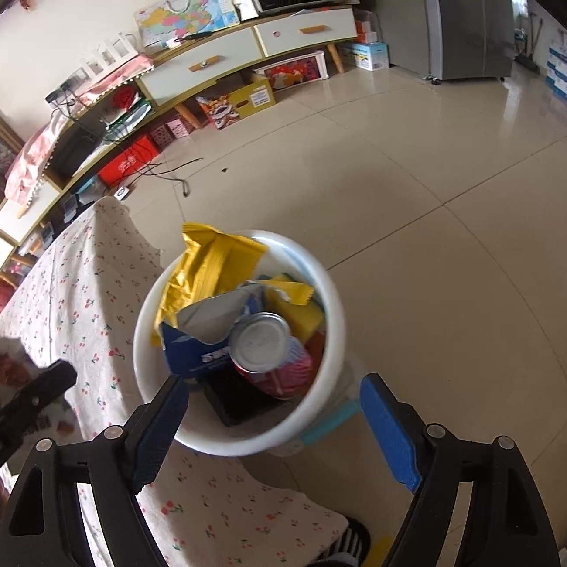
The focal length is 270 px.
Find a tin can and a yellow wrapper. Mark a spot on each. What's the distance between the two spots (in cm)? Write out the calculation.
Tin can: pixel (267, 355), depth: about 20.7 cm
Yellow wrapper: pixel (216, 262), depth: about 22.3 cm
Offset in the image plane: about 8.7 cm
Depth offset = 22.3 - 20.7 = 1.6 cm
Total distance = sqrt(offset in the image plane^2 + depth offset^2) = sqrt(8.7^2 + 1.6^2) = 8.8 cm
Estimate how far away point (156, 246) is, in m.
0.73
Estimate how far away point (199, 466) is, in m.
0.23
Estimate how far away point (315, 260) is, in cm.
20.0
